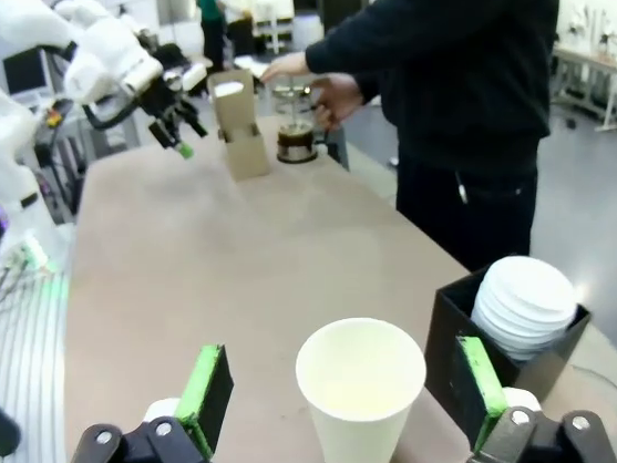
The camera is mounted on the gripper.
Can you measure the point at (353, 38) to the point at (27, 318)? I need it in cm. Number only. 87.8
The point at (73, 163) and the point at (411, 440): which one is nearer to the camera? point at (411, 440)
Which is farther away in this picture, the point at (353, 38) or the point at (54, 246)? point at (54, 246)
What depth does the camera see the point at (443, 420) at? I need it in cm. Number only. 37.9
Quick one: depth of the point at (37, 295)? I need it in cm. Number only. 81.2
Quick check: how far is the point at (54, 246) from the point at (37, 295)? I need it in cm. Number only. 15.8
